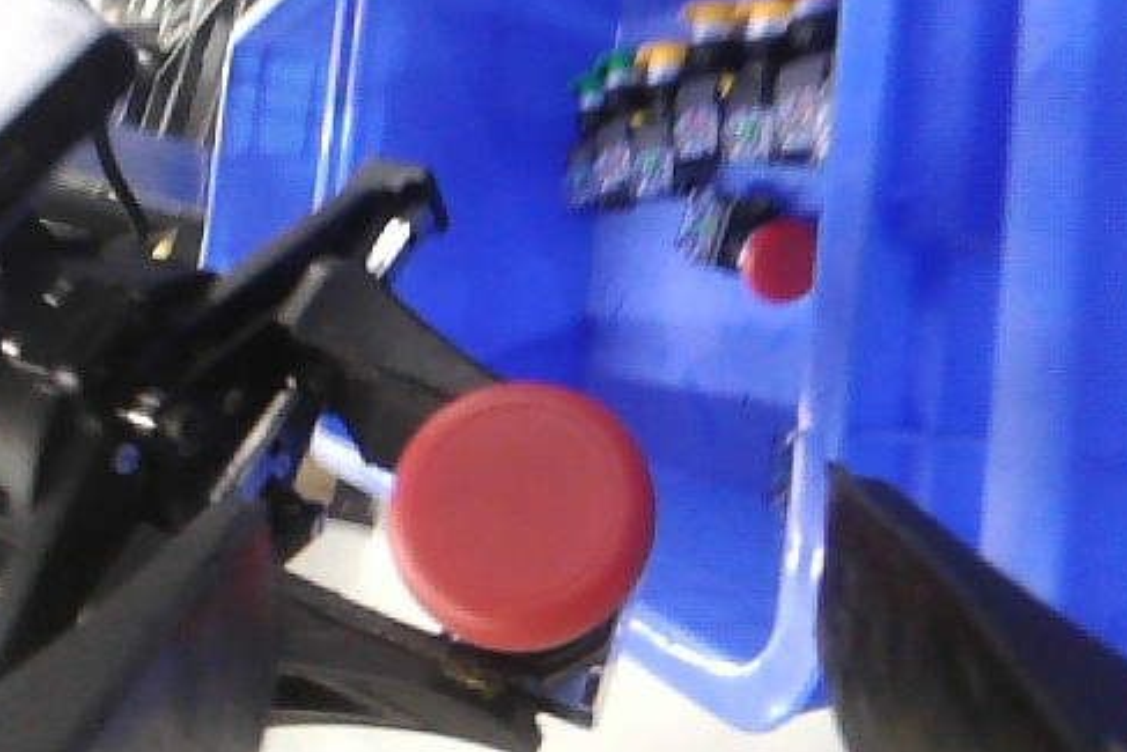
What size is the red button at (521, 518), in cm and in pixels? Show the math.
Actual size ≈ 3.8 cm
Edge pixels: (521, 382), (521, 651)
Apparent size = 651 - 382 = 269 px
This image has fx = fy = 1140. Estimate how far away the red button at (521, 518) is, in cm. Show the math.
Distance from the camera = focal length × actual size / apparent size = 1140 × 3.8 / 269 = 16.1 cm
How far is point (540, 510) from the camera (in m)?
0.16
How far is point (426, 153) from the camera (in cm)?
63.9
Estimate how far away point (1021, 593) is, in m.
0.09
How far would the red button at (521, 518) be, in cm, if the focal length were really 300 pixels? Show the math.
Distance from the camera = focal length × actual size / apparent size = 300 × 3.8 / 269 = 4.2 cm
